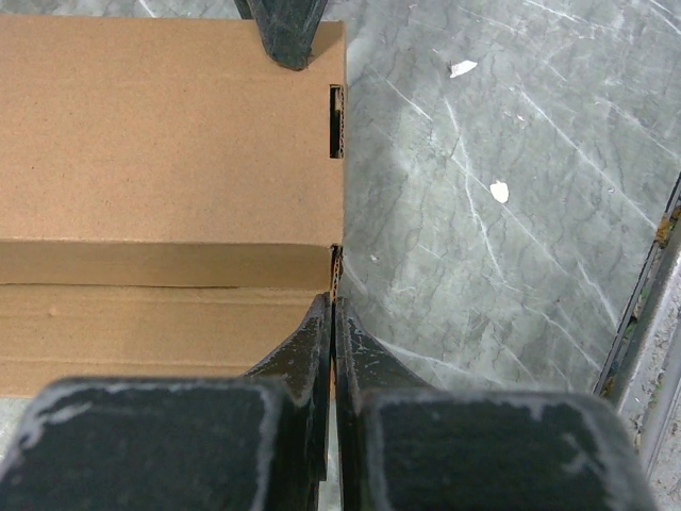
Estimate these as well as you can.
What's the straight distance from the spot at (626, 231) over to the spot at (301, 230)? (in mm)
I get 157 mm.

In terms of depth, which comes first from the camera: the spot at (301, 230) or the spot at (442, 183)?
That would be the spot at (301, 230).

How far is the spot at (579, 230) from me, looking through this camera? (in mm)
About 191 mm from the camera.

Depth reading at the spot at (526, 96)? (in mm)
Looks like 211 mm.

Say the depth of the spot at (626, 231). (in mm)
192 mm from the camera.

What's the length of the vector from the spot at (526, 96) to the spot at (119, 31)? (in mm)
187 mm

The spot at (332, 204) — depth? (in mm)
Approximately 135 mm.

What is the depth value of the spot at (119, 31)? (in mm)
It's about 155 mm away.

